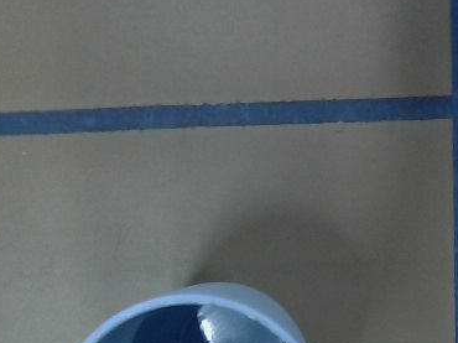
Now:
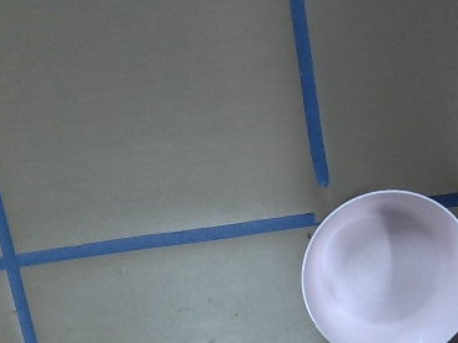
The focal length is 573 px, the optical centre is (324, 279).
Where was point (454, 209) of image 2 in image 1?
out of view
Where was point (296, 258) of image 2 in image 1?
out of view
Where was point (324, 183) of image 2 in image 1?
out of view
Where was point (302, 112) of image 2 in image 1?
out of view
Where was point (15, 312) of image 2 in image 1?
out of view
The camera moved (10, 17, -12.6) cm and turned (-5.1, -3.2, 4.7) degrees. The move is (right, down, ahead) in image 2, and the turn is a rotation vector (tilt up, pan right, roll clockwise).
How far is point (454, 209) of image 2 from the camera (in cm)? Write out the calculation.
Match in image 1: out of view, so can't triangulate
Estimated depth: about 42.0 cm
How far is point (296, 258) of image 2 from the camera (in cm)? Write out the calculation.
Match in image 1: out of view, so can't triangulate
Estimated depth: about 42.8 cm
